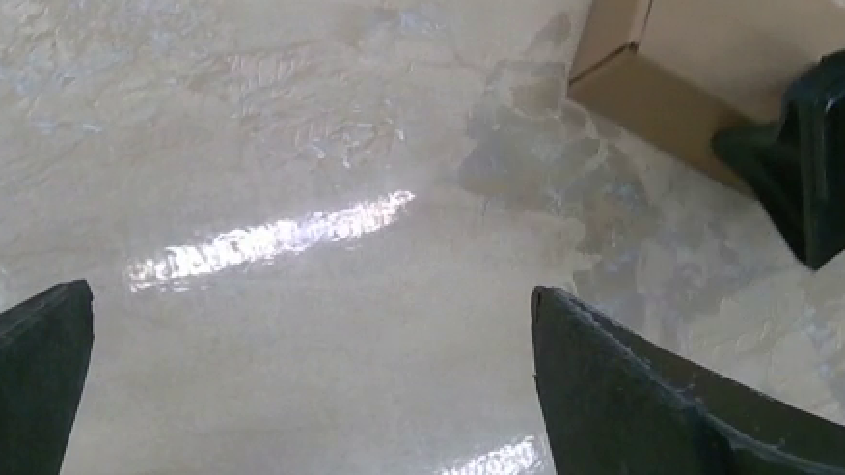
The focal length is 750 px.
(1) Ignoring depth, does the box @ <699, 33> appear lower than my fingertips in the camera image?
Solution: No
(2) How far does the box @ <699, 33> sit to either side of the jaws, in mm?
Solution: Right 170 mm
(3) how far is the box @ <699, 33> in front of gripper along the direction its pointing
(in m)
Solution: 0.195 m
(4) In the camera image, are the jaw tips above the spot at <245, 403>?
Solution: Yes
